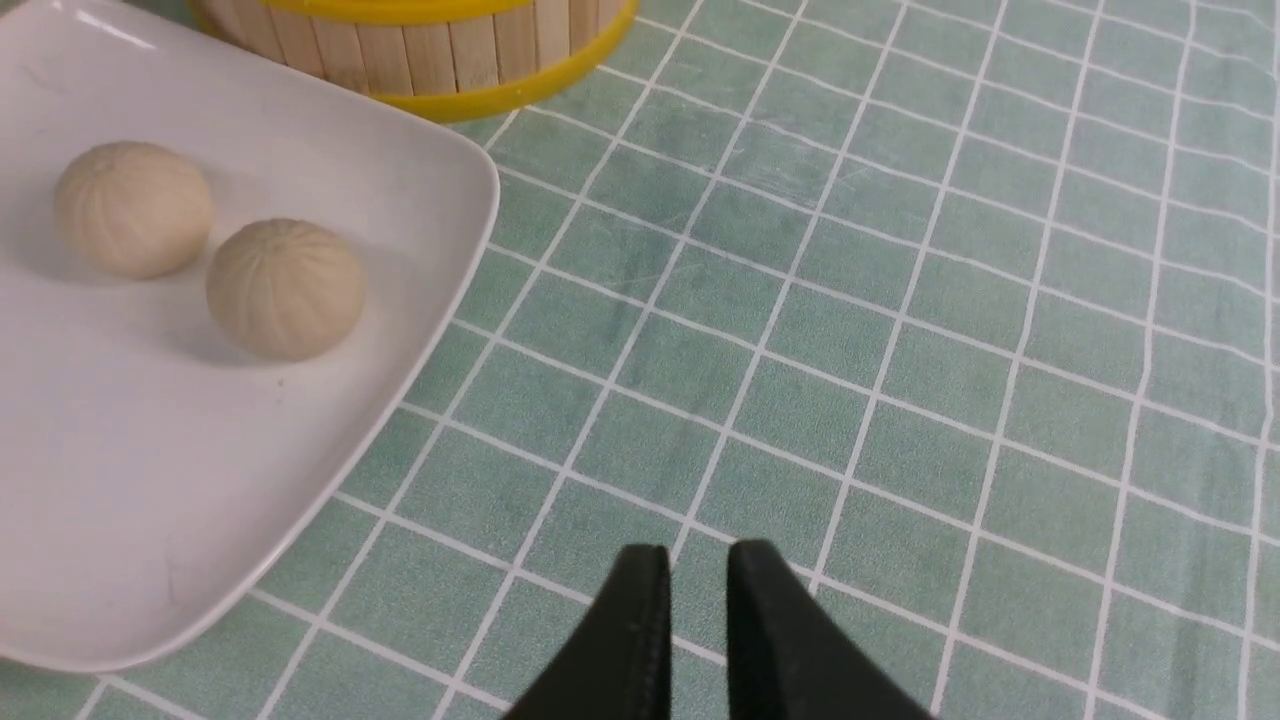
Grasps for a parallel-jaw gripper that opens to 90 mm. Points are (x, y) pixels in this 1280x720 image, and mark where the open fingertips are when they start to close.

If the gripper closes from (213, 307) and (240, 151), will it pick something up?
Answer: No

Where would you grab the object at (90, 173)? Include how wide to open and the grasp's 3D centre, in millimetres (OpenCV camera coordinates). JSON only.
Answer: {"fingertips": [[48, 271], [240, 186]], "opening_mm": 75, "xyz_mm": [-198, -58, 352]}

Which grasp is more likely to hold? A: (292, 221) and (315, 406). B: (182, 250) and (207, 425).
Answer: A

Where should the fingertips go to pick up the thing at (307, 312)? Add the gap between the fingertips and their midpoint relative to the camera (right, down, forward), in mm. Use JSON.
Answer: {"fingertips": [[193, 349], [393, 273]], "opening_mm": 75, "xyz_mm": [-134, -25, 337]}

